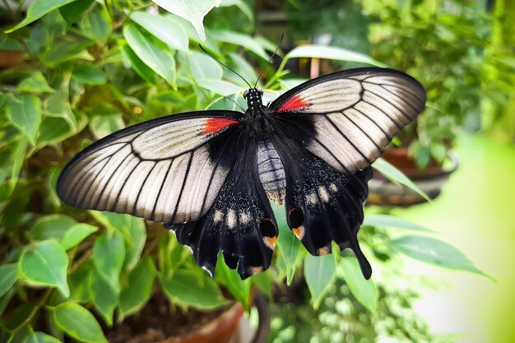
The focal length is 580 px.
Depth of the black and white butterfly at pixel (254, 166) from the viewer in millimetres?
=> 198
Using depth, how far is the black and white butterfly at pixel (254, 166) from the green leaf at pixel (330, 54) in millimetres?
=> 65
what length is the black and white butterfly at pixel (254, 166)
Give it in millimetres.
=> 126
